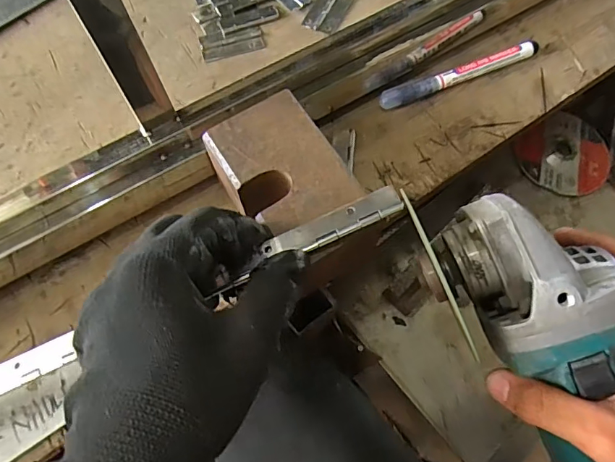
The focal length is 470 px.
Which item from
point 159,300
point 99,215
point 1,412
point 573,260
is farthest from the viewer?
point 99,215

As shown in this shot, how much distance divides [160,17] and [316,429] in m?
0.360

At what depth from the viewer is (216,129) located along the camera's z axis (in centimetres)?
28.7

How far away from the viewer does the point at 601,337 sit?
0.222 metres

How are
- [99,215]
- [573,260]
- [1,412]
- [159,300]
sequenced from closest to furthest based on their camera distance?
1. [159,300]
2. [573,260]
3. [1,412]
4. [99,215]

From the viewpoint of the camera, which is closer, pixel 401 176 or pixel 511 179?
pixel 401 176

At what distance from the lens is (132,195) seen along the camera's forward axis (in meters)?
0.362

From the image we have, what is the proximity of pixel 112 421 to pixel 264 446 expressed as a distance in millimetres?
135

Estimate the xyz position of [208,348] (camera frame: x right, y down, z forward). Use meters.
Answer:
(-0.039, 0.046, 0.184)

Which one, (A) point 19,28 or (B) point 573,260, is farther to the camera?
(A) point 19,28

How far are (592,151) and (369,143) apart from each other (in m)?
0.279

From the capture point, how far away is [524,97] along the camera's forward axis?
1.219ft

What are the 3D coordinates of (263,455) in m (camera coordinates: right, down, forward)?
(-0.027, 0.136, 0.282)

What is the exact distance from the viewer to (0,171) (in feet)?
1.166

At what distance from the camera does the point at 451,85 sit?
14.55 inches

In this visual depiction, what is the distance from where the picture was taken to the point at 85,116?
0.373 meters

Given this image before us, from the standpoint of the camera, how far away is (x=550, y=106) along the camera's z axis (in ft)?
1.204

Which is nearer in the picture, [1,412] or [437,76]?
[1,412]

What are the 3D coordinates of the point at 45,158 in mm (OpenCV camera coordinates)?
(-201, -55, 359)

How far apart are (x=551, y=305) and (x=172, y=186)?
27.0cm

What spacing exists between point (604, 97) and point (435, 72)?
15.08 inches

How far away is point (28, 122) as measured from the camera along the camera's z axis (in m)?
0.373

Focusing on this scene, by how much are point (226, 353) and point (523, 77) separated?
1.090 feet
